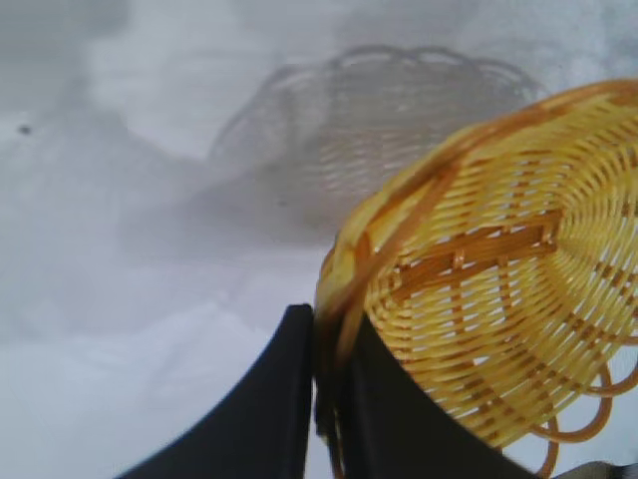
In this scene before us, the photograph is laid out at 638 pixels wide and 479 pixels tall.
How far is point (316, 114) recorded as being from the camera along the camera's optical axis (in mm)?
200

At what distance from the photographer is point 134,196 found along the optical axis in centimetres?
18.1

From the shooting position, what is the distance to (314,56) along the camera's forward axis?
0.631ft

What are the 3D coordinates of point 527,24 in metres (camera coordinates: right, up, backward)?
(0.088, 0.088, -0.225)

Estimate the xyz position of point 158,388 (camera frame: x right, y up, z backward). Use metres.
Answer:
(-0.067, -0.065, -0.206)

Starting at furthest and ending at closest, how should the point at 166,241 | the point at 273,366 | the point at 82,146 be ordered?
the point at 166,241, the point at 82,146, the point at 273,366

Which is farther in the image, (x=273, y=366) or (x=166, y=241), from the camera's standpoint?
(x=166, y=241)

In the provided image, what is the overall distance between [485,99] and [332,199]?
0.083 m

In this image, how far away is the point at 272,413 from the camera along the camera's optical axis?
3.02 inches

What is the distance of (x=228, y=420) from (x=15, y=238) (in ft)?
0.426

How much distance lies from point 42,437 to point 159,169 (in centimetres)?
10.9

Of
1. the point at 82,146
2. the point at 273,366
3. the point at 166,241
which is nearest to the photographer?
the point at 273,366

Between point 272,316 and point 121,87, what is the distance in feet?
0.352

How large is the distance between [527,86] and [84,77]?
185mm

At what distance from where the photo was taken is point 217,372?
0.707ft

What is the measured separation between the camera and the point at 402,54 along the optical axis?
0.670 ft

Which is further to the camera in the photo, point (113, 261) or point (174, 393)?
point (174, 393)

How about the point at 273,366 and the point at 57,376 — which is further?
the point at 57,376

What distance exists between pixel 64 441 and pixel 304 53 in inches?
6.72

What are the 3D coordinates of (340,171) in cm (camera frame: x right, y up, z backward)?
(0.6, 2.3, -21.1)

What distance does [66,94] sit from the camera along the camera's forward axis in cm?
16.3

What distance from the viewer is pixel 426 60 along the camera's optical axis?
0.688 ft

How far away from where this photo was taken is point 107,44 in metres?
0.164
